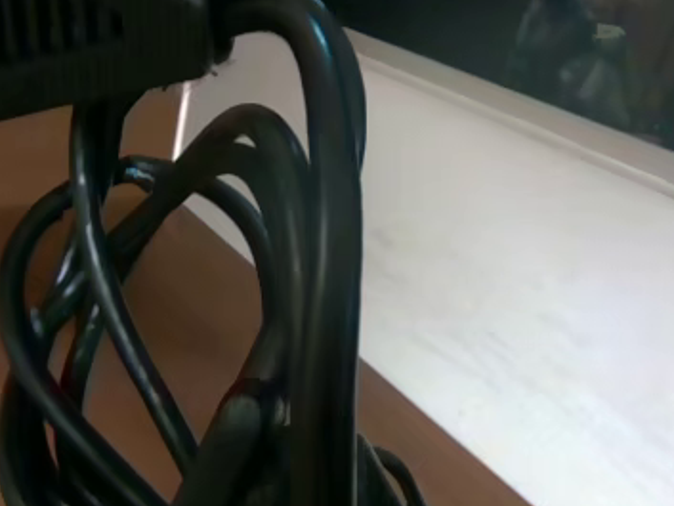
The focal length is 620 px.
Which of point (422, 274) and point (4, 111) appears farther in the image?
point (422, 274)

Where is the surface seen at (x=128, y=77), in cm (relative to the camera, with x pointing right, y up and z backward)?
(-3.7, 3.2, -11.0)

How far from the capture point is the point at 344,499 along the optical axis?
3.34 inches

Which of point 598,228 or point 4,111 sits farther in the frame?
point 598,228

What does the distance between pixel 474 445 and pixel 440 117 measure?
385 mm

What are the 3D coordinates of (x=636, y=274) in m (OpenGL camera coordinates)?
(0.276, -0.019, -0.571)

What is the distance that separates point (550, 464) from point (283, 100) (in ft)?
1.970

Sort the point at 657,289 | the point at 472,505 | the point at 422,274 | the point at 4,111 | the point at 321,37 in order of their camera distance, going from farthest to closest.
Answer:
the point at 422,274 > the point at 472,505 > the point at 657,289 > the point at 4,111 > the point at 321,37

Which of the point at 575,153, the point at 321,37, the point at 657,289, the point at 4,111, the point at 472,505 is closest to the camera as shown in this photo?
the point at 321,37

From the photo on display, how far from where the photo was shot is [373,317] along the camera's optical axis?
32.65 inches

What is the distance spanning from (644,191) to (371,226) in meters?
0.345

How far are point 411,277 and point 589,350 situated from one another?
0.231m

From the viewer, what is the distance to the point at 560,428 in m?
0.647

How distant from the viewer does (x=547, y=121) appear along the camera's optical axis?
63.7 centimetres

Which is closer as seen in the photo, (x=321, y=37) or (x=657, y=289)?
(x=321, y=37)

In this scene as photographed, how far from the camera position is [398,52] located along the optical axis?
79.2cm

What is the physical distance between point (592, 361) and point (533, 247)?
127mm

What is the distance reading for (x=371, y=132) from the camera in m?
0.790

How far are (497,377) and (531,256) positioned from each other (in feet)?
0.478

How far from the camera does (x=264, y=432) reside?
8.5 cm

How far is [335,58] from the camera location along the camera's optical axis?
0.095 metres

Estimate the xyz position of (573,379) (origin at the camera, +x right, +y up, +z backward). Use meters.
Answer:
(0.240, -0.127, -0.629)

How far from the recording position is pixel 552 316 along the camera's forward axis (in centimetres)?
63.9
